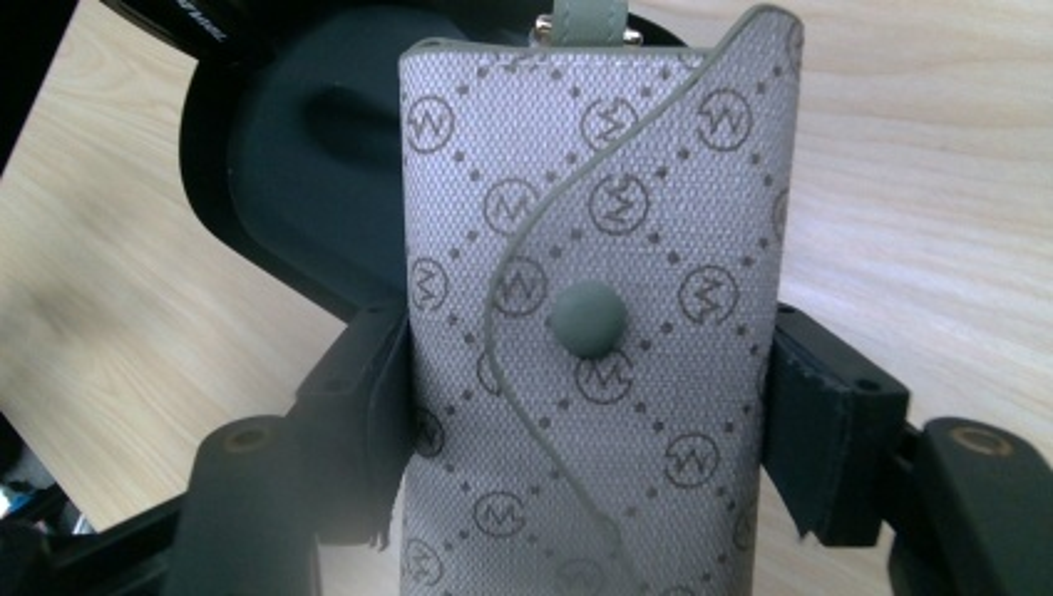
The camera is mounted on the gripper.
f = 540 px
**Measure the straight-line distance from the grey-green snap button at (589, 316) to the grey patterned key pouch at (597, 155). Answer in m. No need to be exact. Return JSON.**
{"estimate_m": 0.02}

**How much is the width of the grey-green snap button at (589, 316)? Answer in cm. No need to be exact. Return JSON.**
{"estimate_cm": 1}

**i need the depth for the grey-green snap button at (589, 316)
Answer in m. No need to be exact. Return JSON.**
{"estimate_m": 0.07}

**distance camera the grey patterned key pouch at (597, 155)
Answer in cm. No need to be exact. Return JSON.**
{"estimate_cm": 7}

